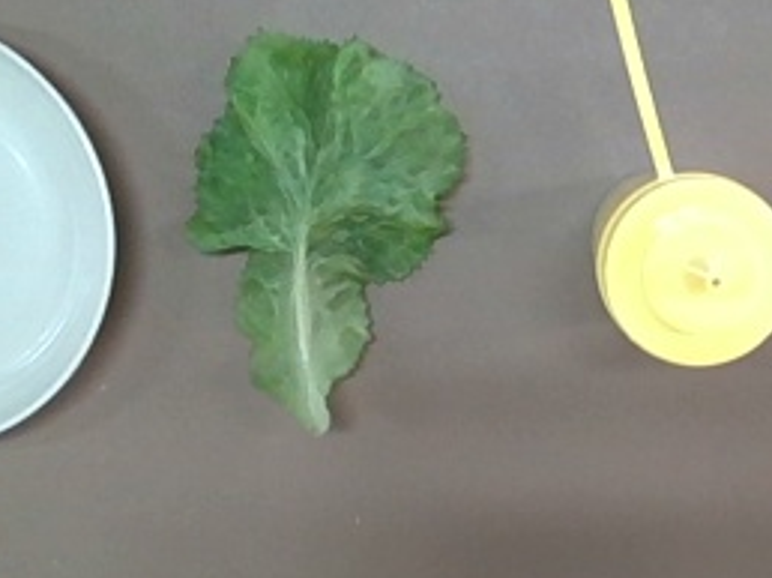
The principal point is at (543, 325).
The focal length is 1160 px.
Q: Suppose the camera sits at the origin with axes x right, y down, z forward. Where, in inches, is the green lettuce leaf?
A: (-3.8, -2.0, 20.3)
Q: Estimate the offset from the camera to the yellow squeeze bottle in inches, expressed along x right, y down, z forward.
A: (1.9, -0.7, 14.3)
